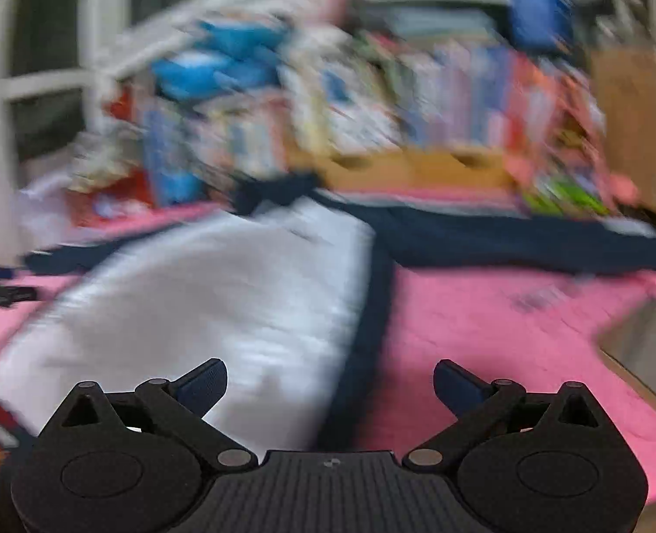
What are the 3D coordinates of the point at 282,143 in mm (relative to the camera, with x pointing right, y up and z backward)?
(-100, 270, -679)

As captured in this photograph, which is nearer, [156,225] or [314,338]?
[314,338]

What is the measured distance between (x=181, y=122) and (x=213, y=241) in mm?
418

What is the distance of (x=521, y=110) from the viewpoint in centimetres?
53.0

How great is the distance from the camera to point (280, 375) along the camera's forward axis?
20.2cm

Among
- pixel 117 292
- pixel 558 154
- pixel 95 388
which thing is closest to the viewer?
pixel 95 388

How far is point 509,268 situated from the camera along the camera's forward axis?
0.31 m

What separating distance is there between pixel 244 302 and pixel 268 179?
1.258ft

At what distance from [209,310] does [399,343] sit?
170 mm

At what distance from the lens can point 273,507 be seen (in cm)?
4.2

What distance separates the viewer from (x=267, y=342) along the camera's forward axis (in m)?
0.23

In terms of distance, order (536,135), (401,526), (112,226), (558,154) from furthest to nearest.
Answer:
1. (112,226)
2. (536,135)
3. (558,154)
4. (401,526)

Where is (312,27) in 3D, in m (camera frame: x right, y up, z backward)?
(-0.036, 0.542, -0.594)

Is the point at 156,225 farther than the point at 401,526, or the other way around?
the point at 156,225

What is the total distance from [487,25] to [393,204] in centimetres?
50.6

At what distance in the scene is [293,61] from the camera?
0.62m

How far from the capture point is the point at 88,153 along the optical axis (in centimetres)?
68.2

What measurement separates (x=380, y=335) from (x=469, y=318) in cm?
8.0

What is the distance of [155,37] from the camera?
72.5 centimetres

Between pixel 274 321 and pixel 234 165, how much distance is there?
0.57 meters

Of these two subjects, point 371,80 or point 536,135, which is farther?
point 371,80

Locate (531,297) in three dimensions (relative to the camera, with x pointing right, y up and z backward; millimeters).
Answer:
(189, -26, -262)

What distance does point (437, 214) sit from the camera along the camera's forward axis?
41.3 cm
